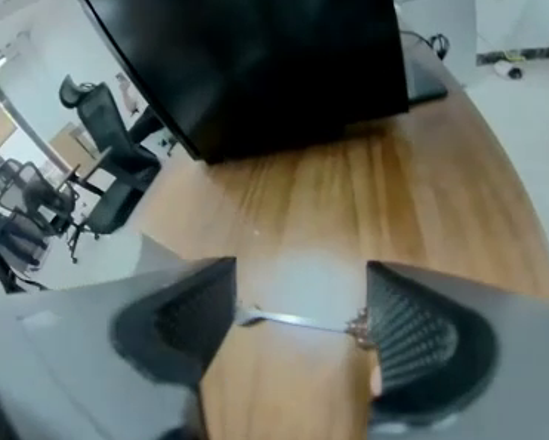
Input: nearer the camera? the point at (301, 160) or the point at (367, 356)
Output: The point at (367, 356)
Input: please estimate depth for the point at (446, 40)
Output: 31.0 centimeters
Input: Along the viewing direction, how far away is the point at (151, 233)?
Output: 36.6 centimeters
